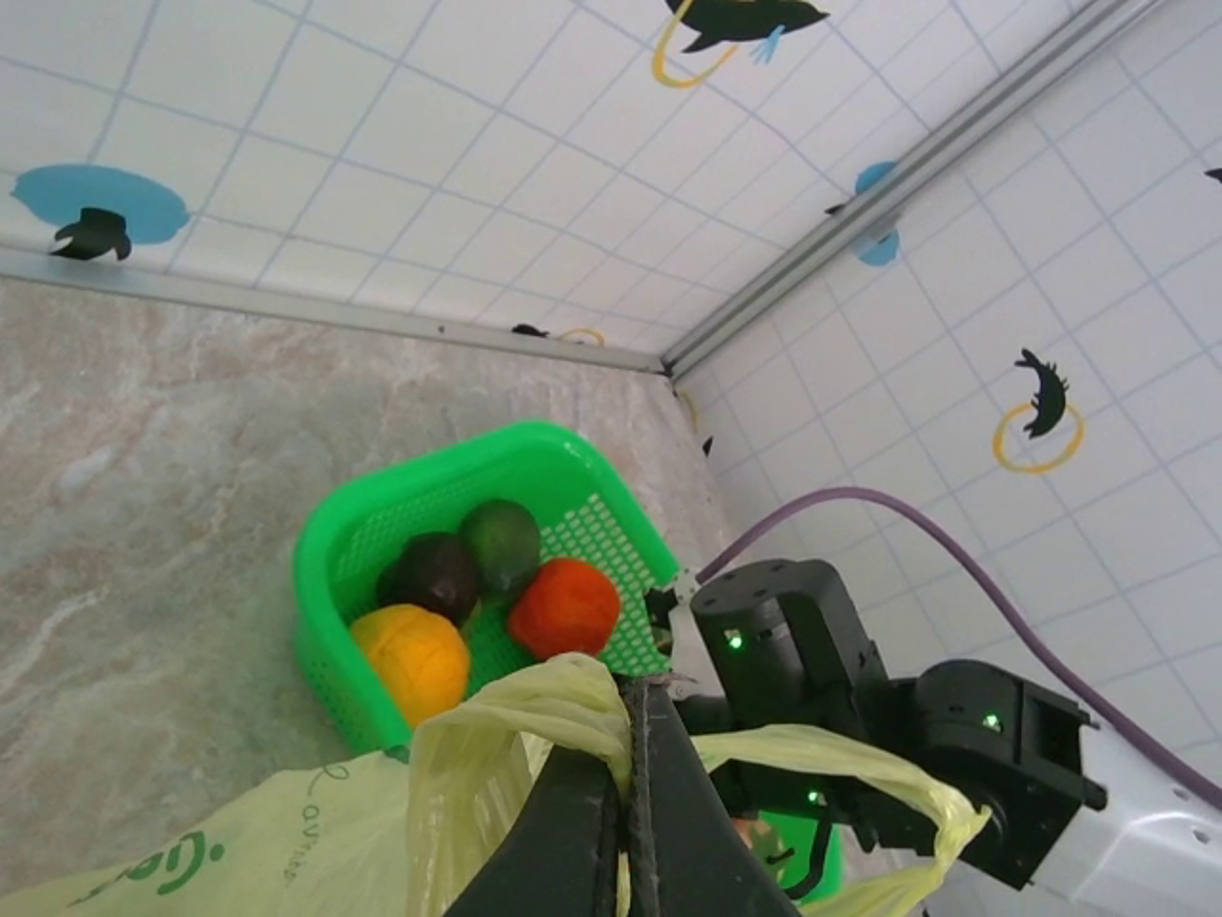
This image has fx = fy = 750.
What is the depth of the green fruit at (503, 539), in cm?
51.4
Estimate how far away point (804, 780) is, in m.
0.344
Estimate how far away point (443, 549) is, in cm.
45.5
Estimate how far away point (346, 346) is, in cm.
57.1
